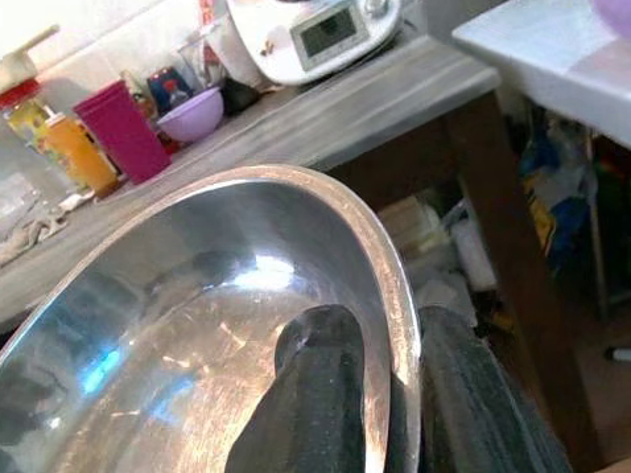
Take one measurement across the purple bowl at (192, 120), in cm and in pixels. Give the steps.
Physical span ≈ 11.8 cm
Edge pixels: (168, 134), (222, 103)
Span in pixels = √((222 − 168)² + (134 − 103)²) = 62 px
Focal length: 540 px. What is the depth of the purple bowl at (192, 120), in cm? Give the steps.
Distance from the camera = focal length × physical span ÷ span in pixels = 540 × 11.8 ÷ 62 = 102.8 cm
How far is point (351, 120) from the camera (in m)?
0.63
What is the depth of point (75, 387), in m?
0.19
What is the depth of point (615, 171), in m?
0.97
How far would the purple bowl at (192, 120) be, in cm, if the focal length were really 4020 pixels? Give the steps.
Distance from the camera = focal length × physical span ÷ span in pixels = 4020 × 11.8 ÷ 62 = 765.1 cm
